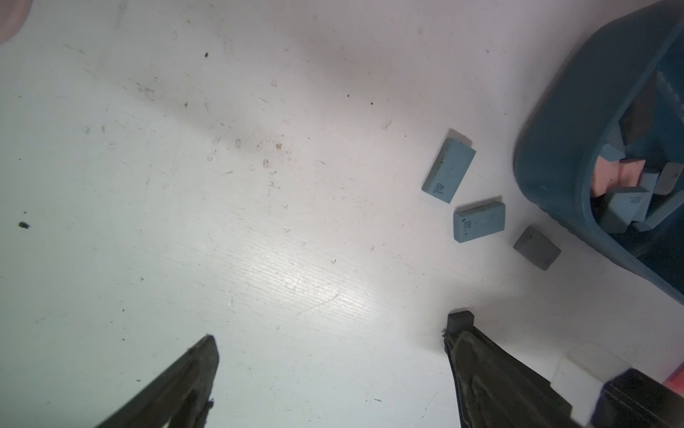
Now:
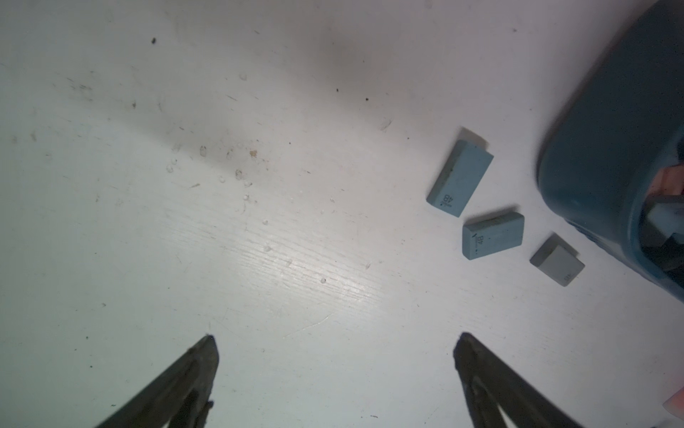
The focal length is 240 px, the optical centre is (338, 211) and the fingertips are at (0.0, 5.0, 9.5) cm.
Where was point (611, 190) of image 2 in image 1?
[568, 174]
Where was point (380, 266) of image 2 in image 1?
[383, 248]
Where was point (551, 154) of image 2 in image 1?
[523, 150]
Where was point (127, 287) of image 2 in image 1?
[163, 262]
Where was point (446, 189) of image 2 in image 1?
[438, 179]
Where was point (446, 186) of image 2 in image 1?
[437, 175]
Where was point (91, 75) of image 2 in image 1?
[155, 80]
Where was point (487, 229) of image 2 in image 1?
[474, 214]
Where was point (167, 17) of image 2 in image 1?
[219, 36]
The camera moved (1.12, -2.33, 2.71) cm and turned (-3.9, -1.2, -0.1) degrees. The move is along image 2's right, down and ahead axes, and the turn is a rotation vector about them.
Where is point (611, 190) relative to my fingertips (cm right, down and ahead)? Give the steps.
Same point in image 1: (568, 174)
Lens distortion: small
With the camera's turn undone = (568, 174) rotated by (3.9, 1.2, 0.1) degrees = (581, 157)
Disparity in y = 157 - 190 = -33 px
Pixels from centre = 157 - 211 = -54 px
Depth = (focal length × move down - pixels from centre × move ahead) / disparity = (240 × (-2.33) - (-54) × 2.71) / (-33) = (-559.2 - (-146.34)) / (-33) = -412.86 / (-33) = 12.5 cm
Right of the camera = (x - centre x) × depth / focal length = (611 - 338) × 12.5 / 240 = 14.2 cm
Down from the camera = (y - centre y) × depth / focal length = (190 - 211) × 12.5 / 240 = -1.1 cm
Offset = (right, down, depth) - fingertips = (14.2, -1.1, 12.5) - (0.0, 5.0, 9.5) = (14.2, -6.1, 3.0) cm
Would closing now pinch that exact spot? no
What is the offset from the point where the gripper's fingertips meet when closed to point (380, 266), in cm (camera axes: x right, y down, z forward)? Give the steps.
Same point in image 1: (383, 248)
Lens distortion: small
With the camera's turn undone = (383, 248) rotated by (3.9, 1.2, 0.1) degrees = (388, 232)
Disparity in y = 232 - 266 = -34 px
Pixels from centre = 232 - 211 = 21 px
Depth = (focal length × move down - pixels from centre × move ahead) / disparity = (240 × (-2.33) - 21 × 2.71) / (-34) = (-559.2 - 56.91) / (-34) = -616.11 / (-34) = 18.1 cm
Right of the camera ≈ 3.2 cm
Down from the camera ≈ 3.9 cm
Offset = (right, down, depth) - fingertips = (3.2, 3.9, 18.1) - (0.0, 5.0, 9.5) = (3.2, -1.1, 8.6) cm
Would closing now pinch that exact spot? no
